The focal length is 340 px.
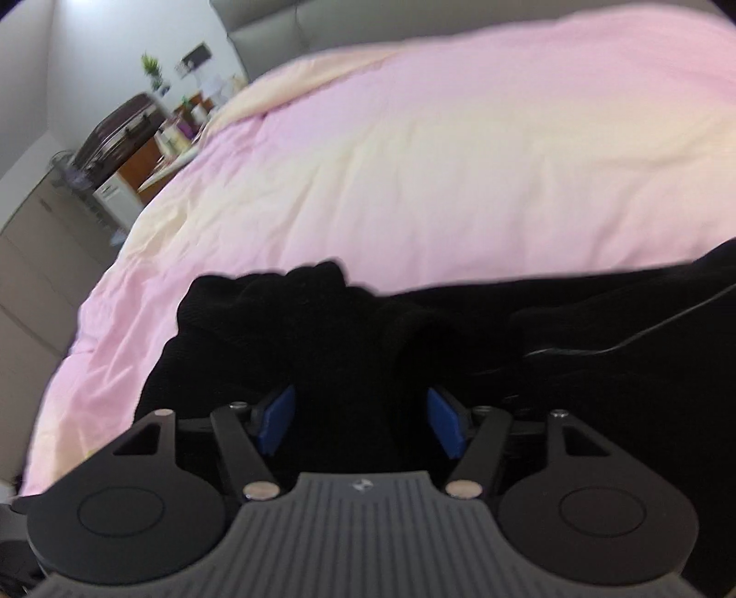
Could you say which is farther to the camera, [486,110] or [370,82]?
[370,82]

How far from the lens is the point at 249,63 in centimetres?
93.1

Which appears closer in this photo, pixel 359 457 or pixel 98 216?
pixel 359 457

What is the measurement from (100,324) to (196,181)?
1.021ft

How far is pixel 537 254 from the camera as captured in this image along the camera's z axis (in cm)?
19.6

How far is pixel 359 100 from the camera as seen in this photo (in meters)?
0.45

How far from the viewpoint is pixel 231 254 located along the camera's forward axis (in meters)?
0.34

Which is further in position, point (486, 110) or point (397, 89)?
point (397, 89)

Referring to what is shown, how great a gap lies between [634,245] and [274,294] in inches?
8.56

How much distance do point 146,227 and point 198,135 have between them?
904 mm

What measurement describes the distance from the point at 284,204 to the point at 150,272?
0.23 metres

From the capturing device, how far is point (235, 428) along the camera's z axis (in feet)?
0.27

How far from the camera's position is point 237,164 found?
52.4cm

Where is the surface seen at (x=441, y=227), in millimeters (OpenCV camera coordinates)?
(56, -61, 245)

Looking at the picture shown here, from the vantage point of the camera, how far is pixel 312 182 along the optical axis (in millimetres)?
354

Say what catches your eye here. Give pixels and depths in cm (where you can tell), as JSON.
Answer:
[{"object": "pants", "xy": [285, 313]}, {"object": "thin cable", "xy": [667, 322]}, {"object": "dark suitcase", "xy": [124, 124], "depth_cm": 119.1}, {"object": "duvet", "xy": [460, 161], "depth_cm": 27.8}]

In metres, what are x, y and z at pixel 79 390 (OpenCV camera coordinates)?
(-0.360, 0.101, 0.312)

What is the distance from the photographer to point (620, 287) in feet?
0.44
